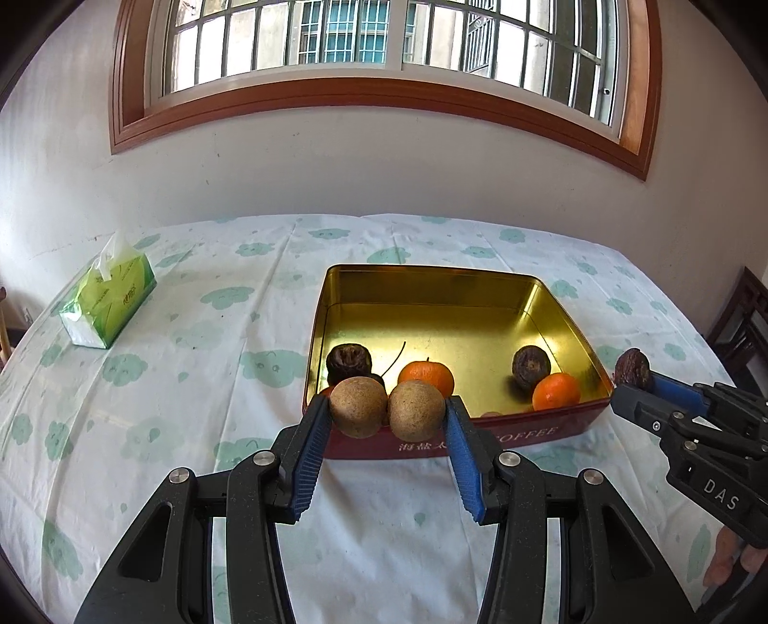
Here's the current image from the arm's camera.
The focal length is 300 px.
With only leftward moves allowed in the camera's view, which of the dark wrinkled fruit @ (532, 365) or the small brown round longan-like fruit @ (358, 399) should be moved to close the gap between them?
Options: the dark wrinkled fruit | the small brown round longan-like fruit
the dark wrinkled fruit
After swapping the positions of the small brown round longan-like fruit @ (358, 399) and the dark wrinkled fruit @ (532, 365) in an editor, which side of the dark wrinkled fruit @ (532, 365) is the small brown round longan-like fruit @ (358, 399) on, left or right?
Options: right | left
right
